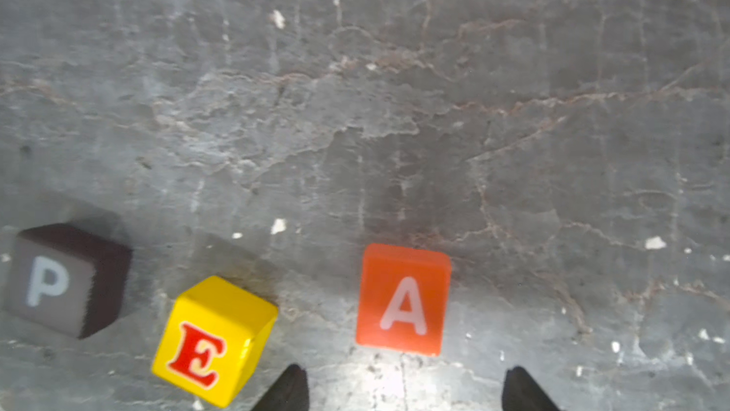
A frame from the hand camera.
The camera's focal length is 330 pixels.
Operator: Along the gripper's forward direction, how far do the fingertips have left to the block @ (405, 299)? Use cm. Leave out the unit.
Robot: 1.6
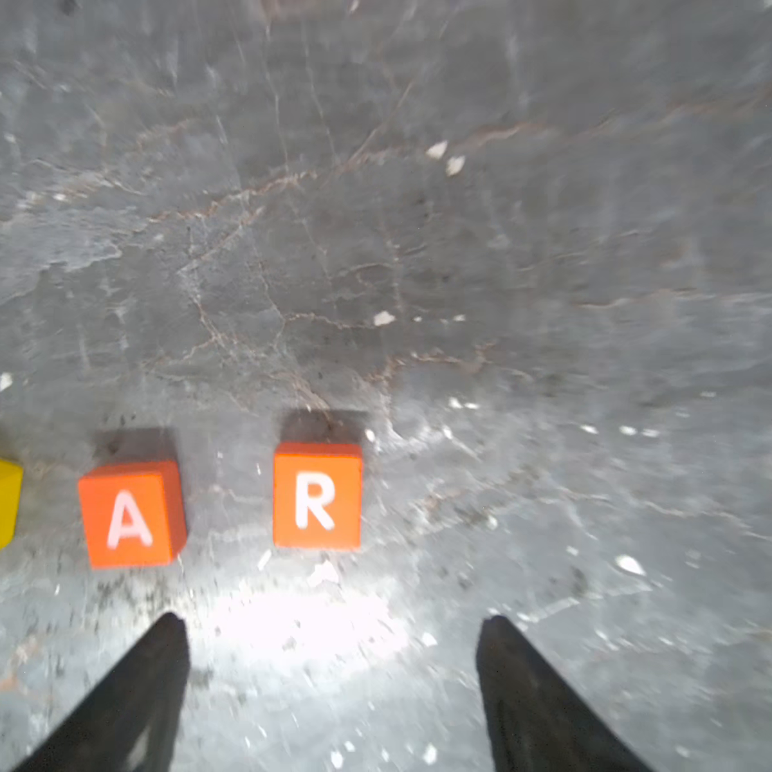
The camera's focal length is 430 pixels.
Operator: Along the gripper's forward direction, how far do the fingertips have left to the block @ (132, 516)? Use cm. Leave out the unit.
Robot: 4.7
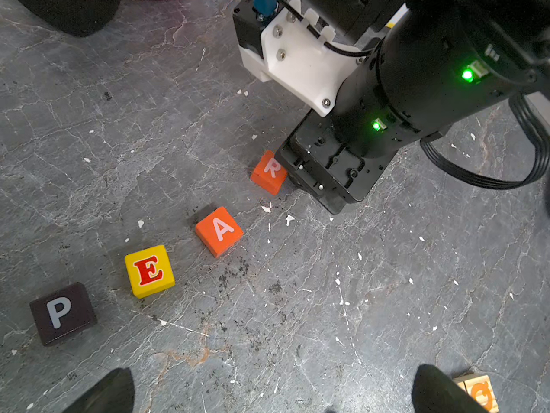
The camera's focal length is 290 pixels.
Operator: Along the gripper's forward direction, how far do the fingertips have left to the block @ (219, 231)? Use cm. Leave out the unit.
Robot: 15.1
